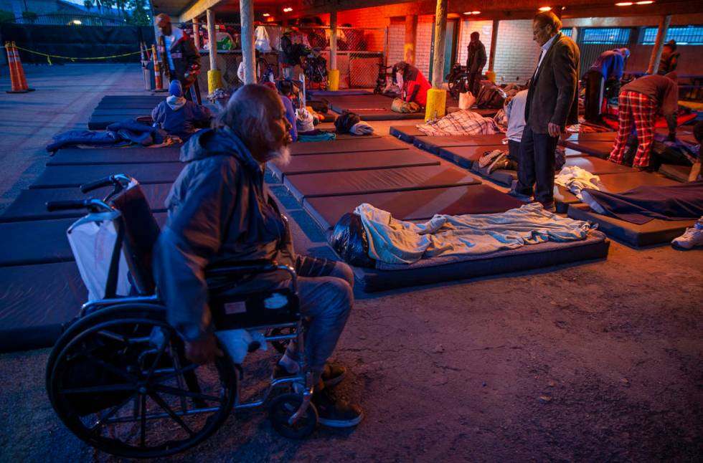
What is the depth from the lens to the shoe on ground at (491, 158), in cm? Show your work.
Edge pixels: (478, 166), (505, 152)
Actual span across the line of sight ~ 38.2 cm
Apparent span = sqrt((505 - 478)**2 + (166 - 152)**2) = 30 px
Focal length ~ 480 px
Depth = focal length * actual span / apparent span = 480 * 38.2 / 30 = 611.2 cm
